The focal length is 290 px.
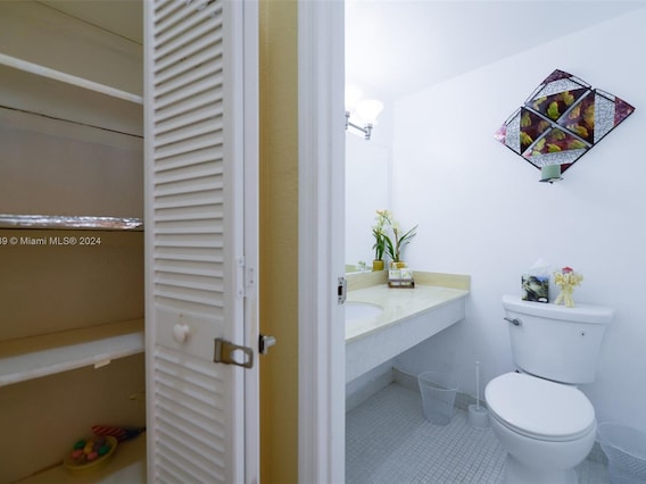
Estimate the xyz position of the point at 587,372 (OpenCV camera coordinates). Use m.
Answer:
(1.29, 0.64, 1.45)

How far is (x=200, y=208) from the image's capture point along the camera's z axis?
2.18 ft

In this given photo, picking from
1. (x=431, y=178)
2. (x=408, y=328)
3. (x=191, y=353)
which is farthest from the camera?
(x=431, y=178)

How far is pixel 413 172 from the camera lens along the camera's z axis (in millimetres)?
2218

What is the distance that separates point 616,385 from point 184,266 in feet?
6.93

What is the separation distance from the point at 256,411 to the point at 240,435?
0.17ft

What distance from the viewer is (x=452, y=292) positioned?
76.2 inches

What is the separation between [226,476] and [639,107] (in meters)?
2.24

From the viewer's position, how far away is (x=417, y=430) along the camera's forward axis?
1778mm

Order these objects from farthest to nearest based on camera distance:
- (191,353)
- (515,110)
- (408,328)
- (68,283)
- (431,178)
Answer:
(431,178) > (515,110) > (408,328) > (68,283) > (191,353)

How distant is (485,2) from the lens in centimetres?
137

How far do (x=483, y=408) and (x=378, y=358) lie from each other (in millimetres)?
1130

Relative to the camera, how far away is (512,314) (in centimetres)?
164

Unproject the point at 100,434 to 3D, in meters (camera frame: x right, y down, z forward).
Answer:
(-0.72, 0.62, 0.94)

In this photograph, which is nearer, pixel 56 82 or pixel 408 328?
pixel 56 82

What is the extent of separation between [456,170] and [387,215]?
0.55 m

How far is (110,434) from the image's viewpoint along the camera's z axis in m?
0.95

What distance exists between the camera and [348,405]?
6.45ft

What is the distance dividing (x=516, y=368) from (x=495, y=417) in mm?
589

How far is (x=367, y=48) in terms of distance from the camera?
168cm

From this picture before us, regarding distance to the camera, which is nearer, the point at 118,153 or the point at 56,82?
the point at 56,82

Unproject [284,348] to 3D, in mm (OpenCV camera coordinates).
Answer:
(-107, 296, 815)

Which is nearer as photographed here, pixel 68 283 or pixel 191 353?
pixel 191 353
